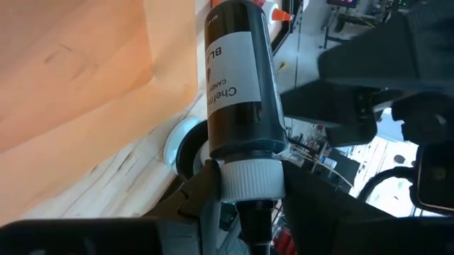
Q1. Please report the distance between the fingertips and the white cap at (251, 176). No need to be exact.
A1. about 2 centimeters

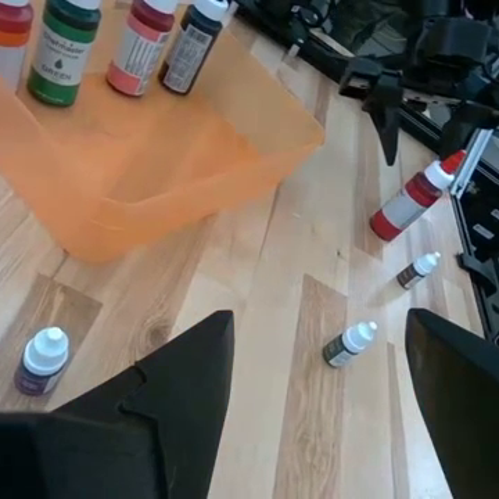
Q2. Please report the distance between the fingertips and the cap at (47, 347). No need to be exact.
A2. about 15 centimeters

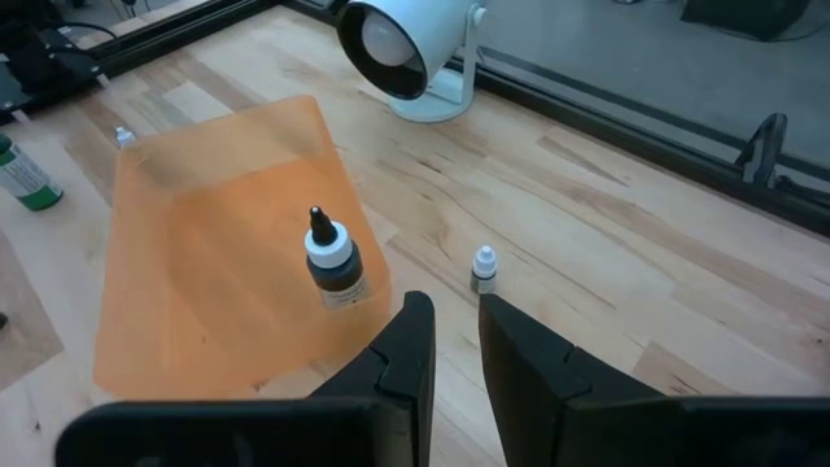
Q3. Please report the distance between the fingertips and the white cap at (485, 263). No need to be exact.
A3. about 21 centimeters

